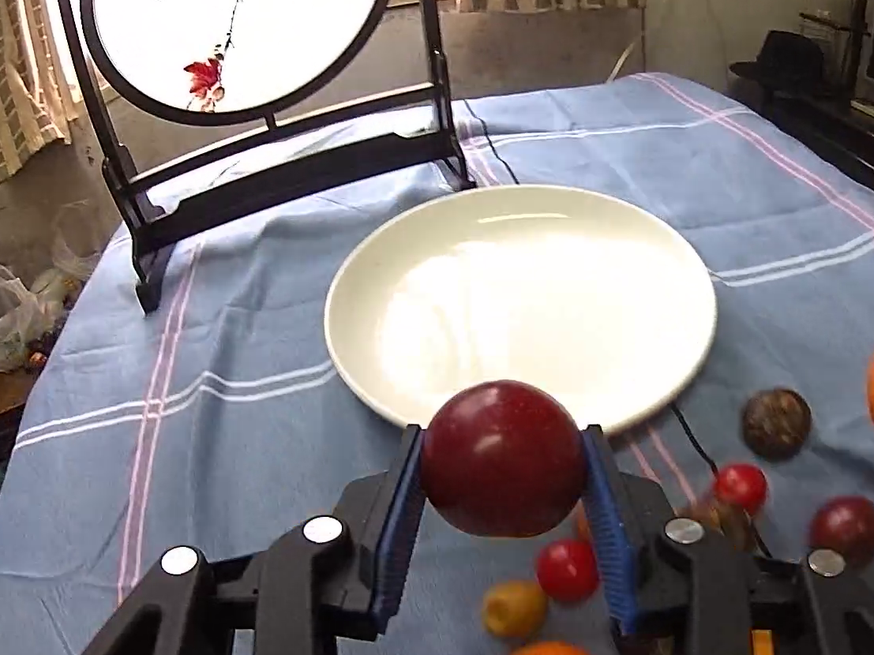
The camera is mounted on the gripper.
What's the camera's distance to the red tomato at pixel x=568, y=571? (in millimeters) 186 mm
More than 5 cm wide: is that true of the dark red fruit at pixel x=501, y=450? no
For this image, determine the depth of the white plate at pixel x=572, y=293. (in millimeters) 343 mm
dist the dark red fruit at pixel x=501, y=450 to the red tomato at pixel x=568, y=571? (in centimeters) 12.6 cm
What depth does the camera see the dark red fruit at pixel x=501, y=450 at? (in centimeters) 9.5 cm
